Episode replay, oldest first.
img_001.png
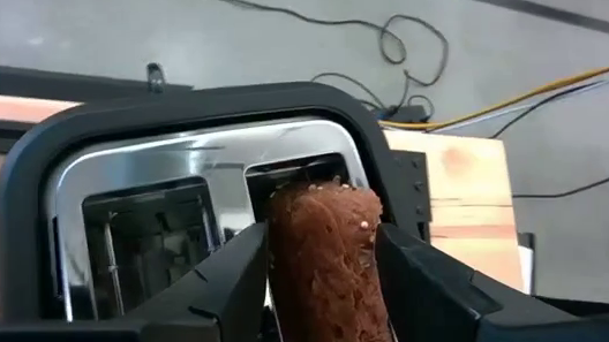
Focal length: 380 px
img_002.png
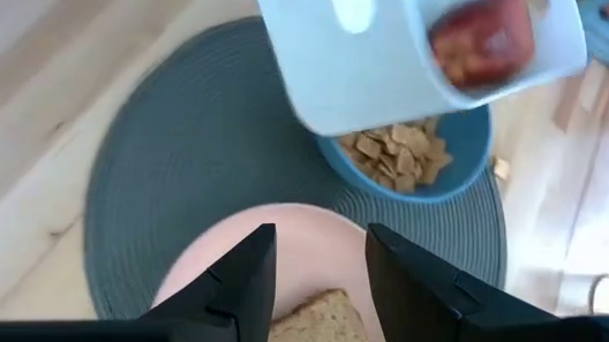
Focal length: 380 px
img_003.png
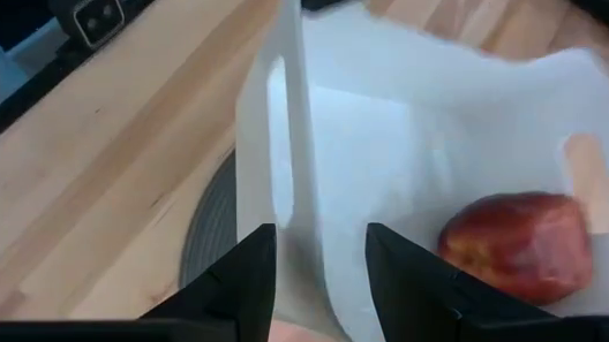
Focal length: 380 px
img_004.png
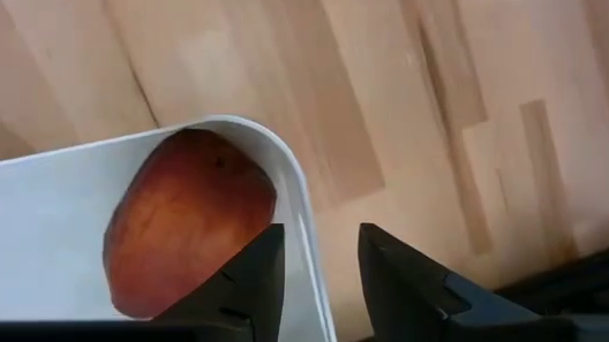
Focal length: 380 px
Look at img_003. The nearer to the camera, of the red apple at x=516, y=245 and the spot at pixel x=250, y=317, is the spot at pixel x=250, y=317.
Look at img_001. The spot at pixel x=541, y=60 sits 1627 mm from the camera.
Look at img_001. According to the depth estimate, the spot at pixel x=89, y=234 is 97 mm from the camera.
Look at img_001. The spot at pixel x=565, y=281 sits 1411 mm from the camera.
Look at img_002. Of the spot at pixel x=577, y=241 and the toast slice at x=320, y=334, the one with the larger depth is the spot at pixel x=577, y=241.
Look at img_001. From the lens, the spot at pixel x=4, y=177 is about 97 mm away.
